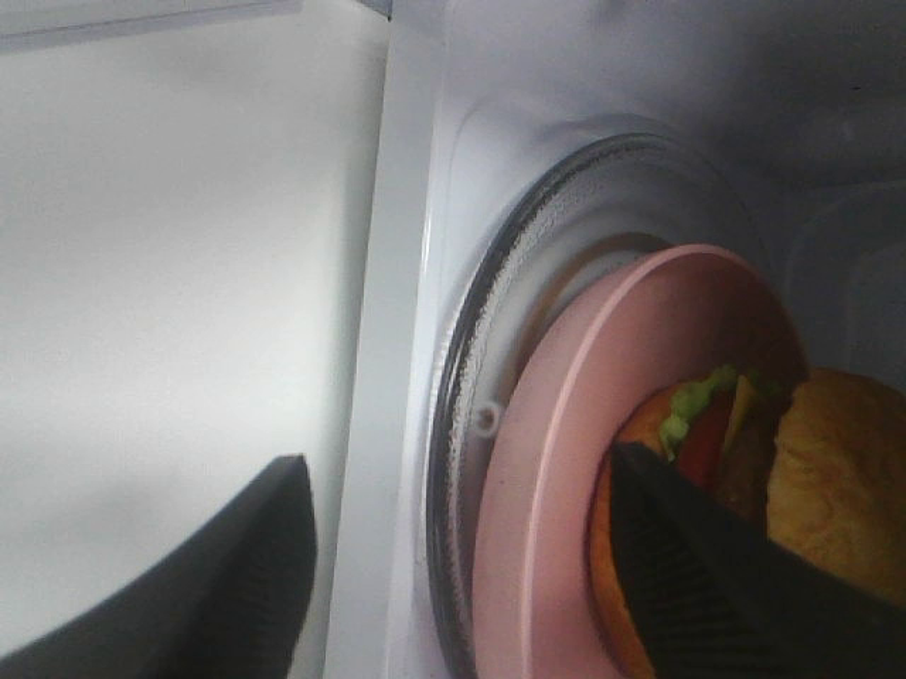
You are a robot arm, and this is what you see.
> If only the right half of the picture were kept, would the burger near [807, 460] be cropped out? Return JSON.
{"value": "no"}
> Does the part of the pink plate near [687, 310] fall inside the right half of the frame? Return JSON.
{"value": "yes"}
